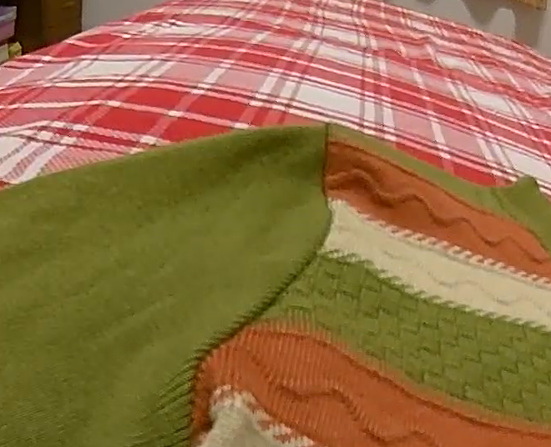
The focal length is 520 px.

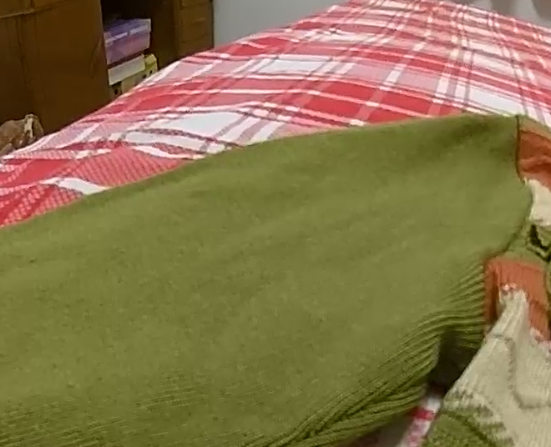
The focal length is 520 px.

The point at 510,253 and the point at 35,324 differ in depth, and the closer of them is the point at 35,324.
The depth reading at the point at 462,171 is 22.5 cm.
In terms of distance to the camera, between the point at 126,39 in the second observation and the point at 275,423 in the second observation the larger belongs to the point at 126,39 in the second observation.
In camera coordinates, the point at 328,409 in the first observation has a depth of 12.3 cm.
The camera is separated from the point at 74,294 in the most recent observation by 14.5 cm.
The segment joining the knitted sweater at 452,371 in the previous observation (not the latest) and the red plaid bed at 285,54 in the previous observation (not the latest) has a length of 36.2 cm.
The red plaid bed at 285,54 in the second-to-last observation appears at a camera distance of 45.1 cm.
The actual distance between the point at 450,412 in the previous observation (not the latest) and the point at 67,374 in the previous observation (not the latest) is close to 11.0 cm.
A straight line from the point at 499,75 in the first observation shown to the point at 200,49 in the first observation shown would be 42.2 cm long.
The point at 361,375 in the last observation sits 11.2 cm from the camera.
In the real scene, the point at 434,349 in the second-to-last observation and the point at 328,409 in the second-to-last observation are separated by 5.5 cm, point to point.
